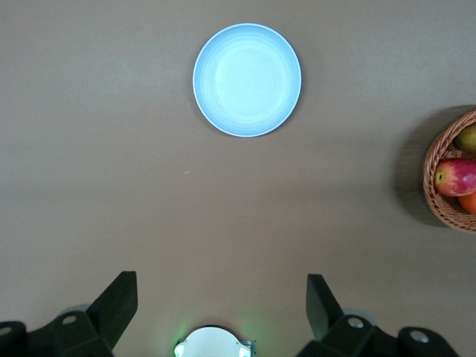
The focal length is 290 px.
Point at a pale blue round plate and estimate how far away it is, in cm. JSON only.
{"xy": [247, 71], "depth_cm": 54.0}
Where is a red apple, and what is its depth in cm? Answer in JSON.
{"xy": [455, 174], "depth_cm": 50.0}
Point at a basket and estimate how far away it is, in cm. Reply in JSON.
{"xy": [447, 208], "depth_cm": 55.4}
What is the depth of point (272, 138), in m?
0.578
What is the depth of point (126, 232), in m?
0.652
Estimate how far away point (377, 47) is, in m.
0.523
